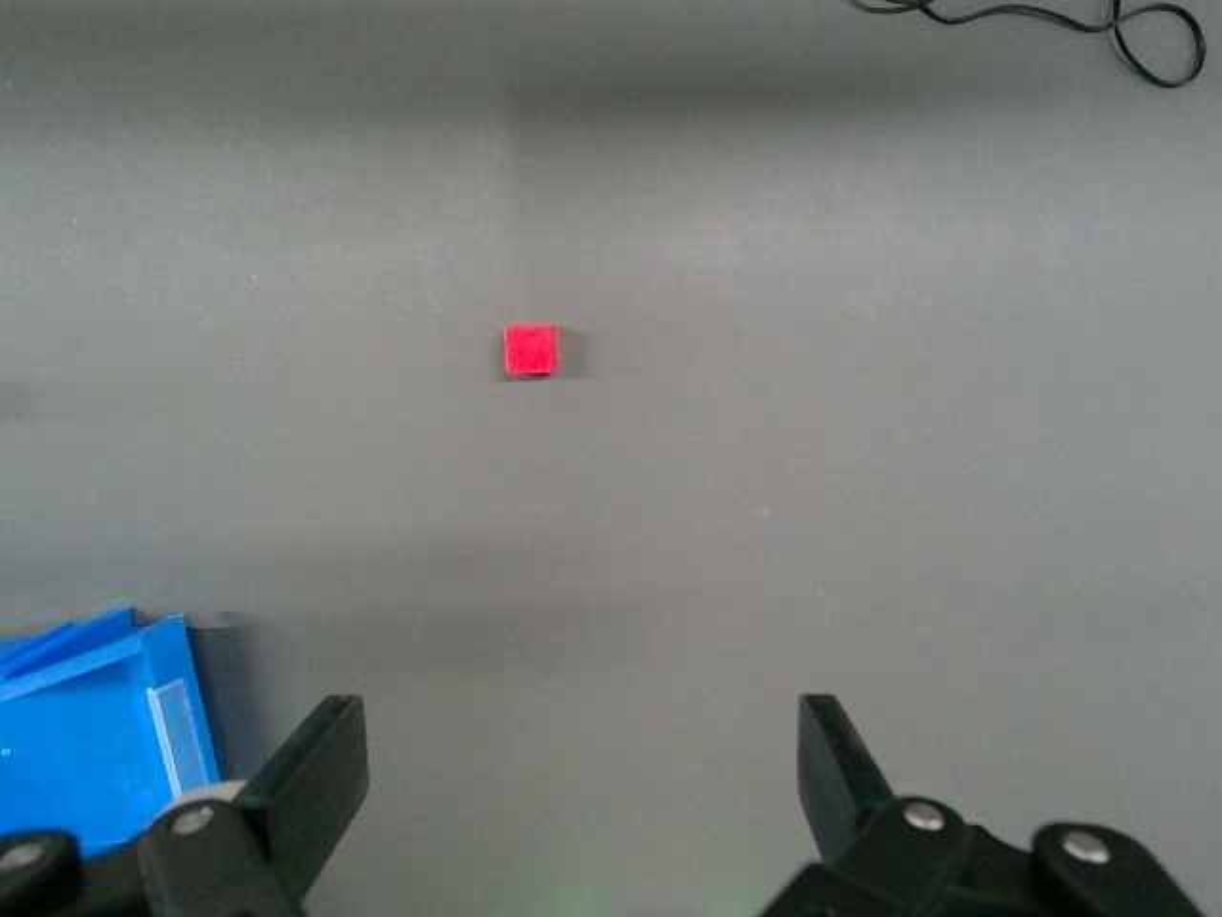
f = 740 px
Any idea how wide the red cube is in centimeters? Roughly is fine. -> about 4 cm
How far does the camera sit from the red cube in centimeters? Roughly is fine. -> about 58 cm
